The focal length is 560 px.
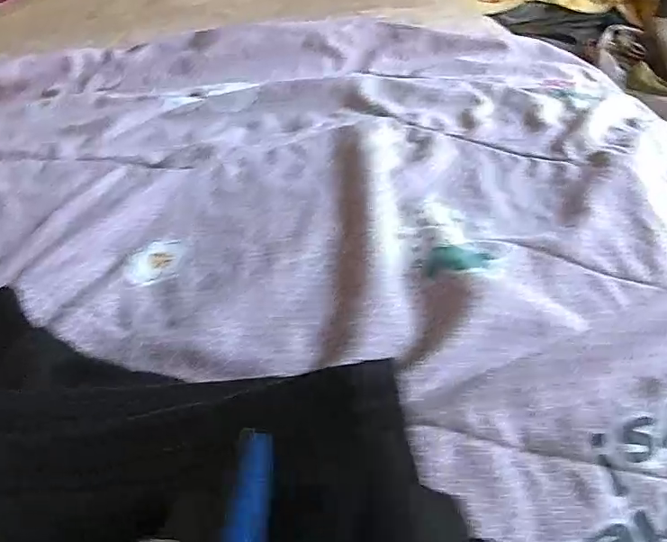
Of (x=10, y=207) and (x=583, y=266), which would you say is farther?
(x=10, y=207)

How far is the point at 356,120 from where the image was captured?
0.364 m

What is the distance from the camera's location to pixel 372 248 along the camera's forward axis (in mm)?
245

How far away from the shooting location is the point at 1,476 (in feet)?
0.442

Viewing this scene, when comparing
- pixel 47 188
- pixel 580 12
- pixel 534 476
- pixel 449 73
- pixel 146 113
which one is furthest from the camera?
pixel 580 12

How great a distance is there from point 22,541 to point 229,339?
0.108 meters

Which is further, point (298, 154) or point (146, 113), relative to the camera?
point (146, 113)

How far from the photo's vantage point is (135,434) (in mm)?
146

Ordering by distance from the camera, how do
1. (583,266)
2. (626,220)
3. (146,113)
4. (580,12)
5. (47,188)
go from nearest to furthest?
(583,266)
(626,220)
(47,188)
(146,113)
(580,12)

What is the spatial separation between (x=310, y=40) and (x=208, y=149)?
201 mm

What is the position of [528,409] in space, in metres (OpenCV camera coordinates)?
(0.068, 0.047, 0.178)

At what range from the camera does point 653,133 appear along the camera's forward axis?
14.77 inches

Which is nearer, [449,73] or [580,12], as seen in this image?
[449,73]

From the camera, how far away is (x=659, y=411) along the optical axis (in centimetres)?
17.4

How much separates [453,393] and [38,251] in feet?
0.698

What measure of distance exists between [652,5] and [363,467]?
1.659 meters

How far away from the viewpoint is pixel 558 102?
0.409 metres

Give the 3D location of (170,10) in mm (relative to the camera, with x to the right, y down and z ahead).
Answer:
(-248, -408, 764)

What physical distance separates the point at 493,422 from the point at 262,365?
0.277 ft

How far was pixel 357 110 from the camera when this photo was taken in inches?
15.09

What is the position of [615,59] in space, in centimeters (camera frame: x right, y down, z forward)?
(67.8, -51.9, 114.2)

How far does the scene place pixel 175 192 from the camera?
0.296 m

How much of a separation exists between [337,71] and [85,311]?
0.998 feet
